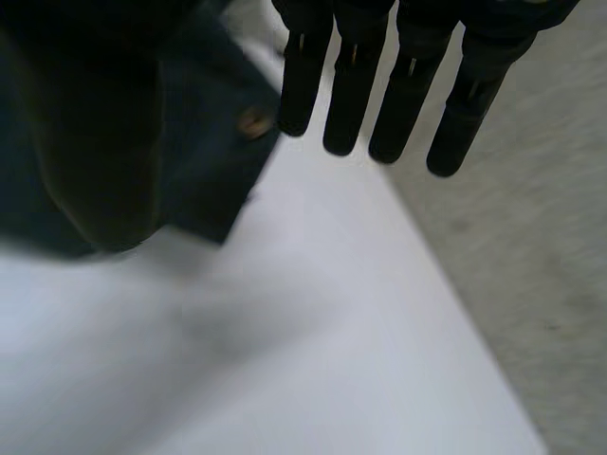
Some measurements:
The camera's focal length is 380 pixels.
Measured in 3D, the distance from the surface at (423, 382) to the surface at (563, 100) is 45.1cm.
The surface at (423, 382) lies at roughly 49.5cm from the camera.
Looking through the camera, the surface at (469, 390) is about 54.2cm away.
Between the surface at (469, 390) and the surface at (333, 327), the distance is 25.4cm.
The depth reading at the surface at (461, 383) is 53.7cm.
